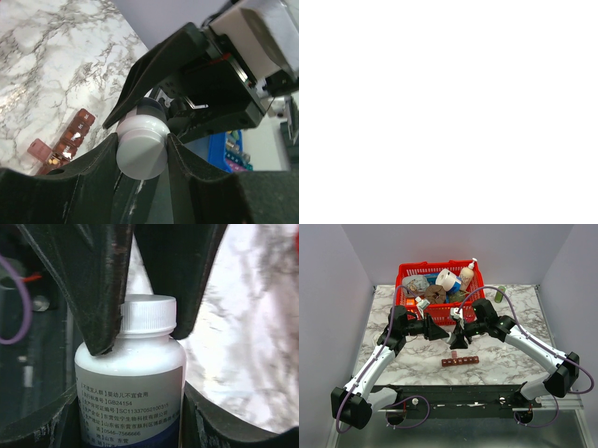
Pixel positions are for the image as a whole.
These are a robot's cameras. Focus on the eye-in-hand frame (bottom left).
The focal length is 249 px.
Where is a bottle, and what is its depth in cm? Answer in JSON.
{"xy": [129, 395], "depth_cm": 9.3}
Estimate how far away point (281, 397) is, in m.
0.35
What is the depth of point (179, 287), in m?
0.11
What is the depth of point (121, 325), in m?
0.09
